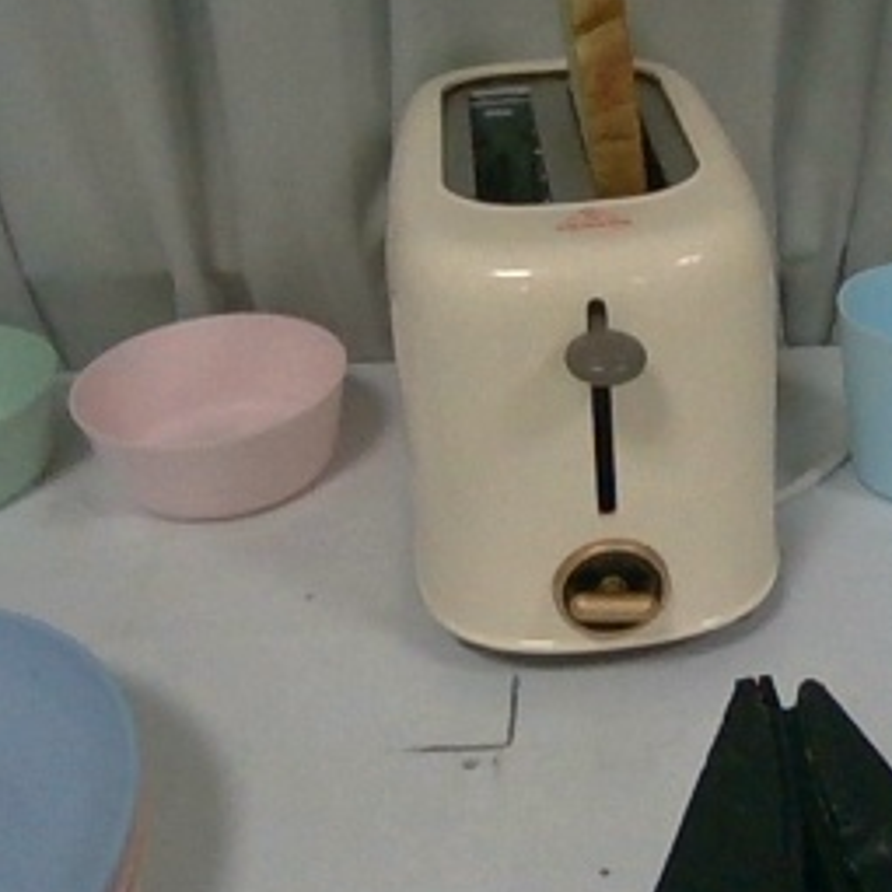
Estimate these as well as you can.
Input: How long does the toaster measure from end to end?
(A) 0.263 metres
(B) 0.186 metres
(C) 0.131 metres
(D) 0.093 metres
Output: B
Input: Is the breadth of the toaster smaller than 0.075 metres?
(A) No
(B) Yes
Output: A
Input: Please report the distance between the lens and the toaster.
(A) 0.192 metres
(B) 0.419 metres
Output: B
